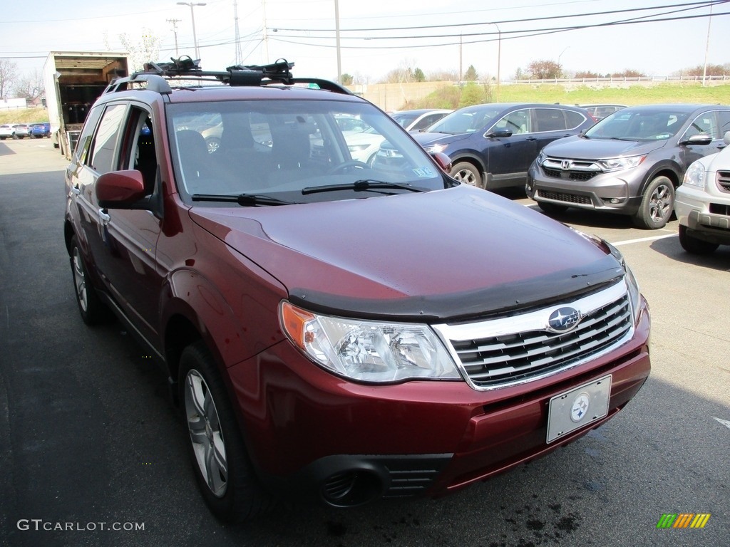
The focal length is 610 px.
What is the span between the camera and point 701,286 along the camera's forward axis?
564 centimetres

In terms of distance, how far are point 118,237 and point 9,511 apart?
1469 mm

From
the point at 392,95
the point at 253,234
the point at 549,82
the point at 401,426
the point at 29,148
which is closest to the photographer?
the point at 401,426

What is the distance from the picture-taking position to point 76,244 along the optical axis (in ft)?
15.5

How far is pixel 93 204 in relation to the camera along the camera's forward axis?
4.04 m

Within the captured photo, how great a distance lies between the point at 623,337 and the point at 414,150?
1.84 m

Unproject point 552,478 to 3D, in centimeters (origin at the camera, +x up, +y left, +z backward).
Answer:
(-95, -87, -283)

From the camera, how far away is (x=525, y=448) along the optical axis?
2.11 m

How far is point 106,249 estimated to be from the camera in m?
3.72

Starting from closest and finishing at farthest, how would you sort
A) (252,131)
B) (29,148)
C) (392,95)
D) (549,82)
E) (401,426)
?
(401,426)
(252,131)
(29,148)
(392,95)
(549,82)

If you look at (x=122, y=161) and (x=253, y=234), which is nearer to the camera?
(x=253, y=234)

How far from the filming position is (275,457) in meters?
2.00

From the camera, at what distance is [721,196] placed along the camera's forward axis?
19.4 ft

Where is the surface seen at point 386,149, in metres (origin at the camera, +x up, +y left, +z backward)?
(0.75, -0.13, -3.65)

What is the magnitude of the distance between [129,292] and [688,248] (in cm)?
595

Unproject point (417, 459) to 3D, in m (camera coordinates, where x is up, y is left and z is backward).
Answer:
(-0.58, -0.17, -1.92)

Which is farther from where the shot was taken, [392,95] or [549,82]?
[549,82]

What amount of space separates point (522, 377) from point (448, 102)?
4822 cm

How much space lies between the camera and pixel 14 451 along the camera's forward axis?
3.12 metres

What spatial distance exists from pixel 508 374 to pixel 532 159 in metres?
9.52

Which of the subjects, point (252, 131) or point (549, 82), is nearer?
point (252, 131)

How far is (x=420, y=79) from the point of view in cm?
7238

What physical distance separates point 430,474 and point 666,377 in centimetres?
248
